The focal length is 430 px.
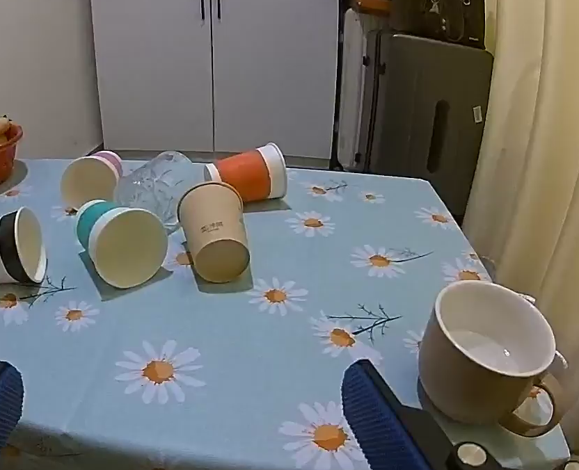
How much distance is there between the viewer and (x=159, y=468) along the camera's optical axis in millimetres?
234

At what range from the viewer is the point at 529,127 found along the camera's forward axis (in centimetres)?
103.6

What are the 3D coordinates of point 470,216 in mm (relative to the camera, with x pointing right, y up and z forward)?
(600, 63, 1311)

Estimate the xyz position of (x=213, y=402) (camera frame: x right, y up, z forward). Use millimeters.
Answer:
(-48, -115, 276)

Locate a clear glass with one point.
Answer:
(157, 184)

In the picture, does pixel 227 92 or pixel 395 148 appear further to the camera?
pixel 227 92

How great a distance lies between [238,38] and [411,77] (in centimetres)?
75.3

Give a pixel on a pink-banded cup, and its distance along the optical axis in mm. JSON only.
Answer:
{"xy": [89, 179], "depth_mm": 476}

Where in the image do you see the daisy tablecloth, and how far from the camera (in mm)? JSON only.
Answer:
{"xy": [220, 417], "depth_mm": 265}

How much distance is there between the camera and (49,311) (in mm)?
330

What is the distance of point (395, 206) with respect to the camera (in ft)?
1.92

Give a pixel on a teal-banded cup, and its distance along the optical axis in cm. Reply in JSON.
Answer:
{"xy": [120, 243], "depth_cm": 35.4}

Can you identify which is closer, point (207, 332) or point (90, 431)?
point (90, 431)

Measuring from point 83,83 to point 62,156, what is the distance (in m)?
0.35

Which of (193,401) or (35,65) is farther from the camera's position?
(35,65)

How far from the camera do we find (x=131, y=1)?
57.67 inches

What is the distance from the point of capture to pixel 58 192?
54.3 cm

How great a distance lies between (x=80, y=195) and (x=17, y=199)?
0.432ft

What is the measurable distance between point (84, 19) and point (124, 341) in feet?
5.52

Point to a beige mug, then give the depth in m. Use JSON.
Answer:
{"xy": [488, 352], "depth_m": 0.310}

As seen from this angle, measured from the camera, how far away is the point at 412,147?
4.162ft

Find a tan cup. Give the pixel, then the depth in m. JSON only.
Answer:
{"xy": [216, 233], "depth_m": 0.374}

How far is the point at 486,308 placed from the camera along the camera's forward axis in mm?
315
